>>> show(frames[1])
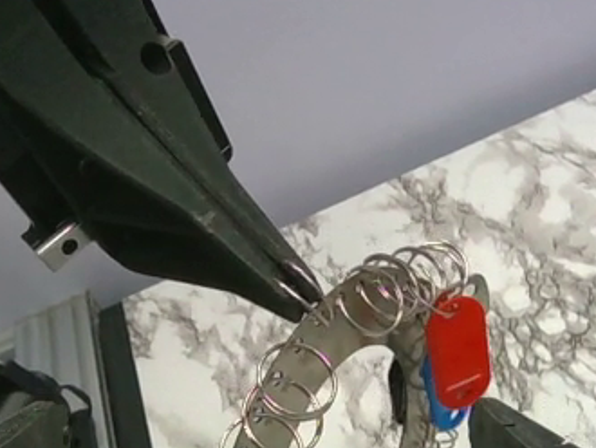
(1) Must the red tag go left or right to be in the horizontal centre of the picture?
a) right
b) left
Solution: b
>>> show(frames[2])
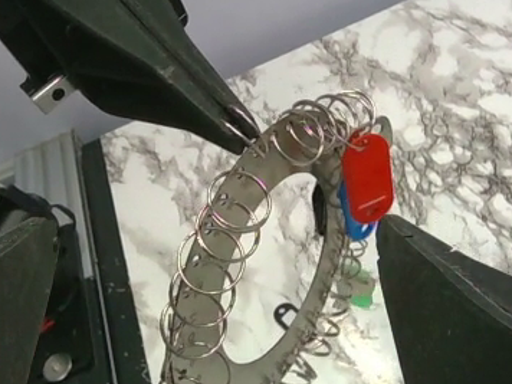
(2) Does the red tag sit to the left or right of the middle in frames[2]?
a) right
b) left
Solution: a
